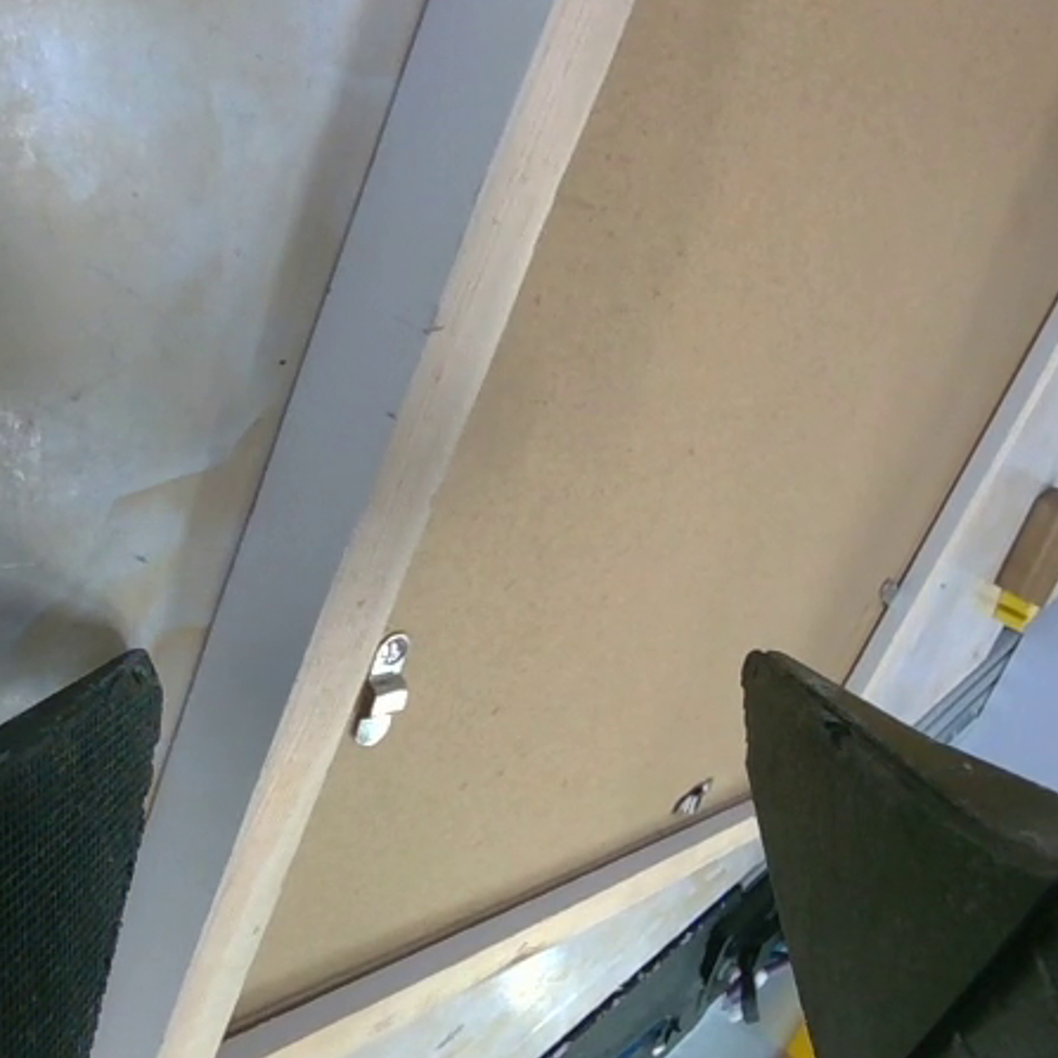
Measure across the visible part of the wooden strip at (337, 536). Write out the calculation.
Physical size ≈ 2.4 cm
Opposite edges: (255, 506), (406, 562)
Apparent size = √((406 - 255)² + (562 - 506)²) = 161 px
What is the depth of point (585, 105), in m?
0.134
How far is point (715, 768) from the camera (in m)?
0.361
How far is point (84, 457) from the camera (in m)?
0.131
